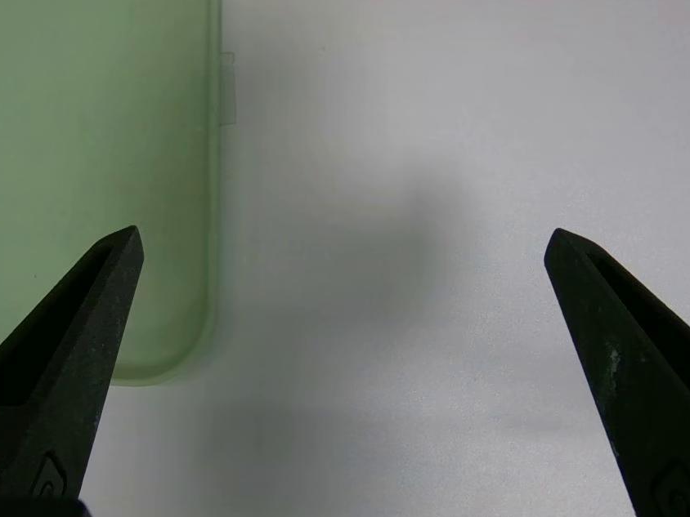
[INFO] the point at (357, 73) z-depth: 22.0 cm
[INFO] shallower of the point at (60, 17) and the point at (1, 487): The point at (1, 487)
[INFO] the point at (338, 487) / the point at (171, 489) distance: 7.2 cm
